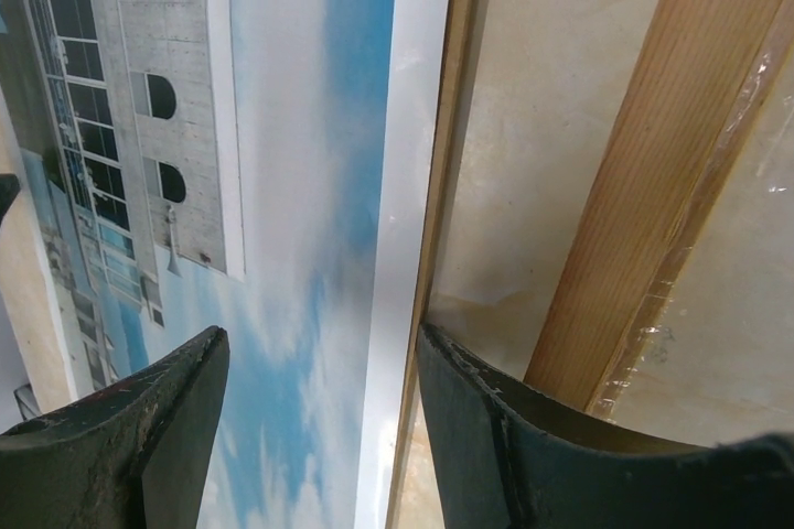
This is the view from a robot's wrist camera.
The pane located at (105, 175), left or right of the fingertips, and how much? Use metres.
Left 0.11 metres
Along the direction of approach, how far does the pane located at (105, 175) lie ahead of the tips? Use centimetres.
About 11 centimetres
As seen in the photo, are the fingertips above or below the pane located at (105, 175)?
Below
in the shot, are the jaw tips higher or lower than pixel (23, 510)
Higher
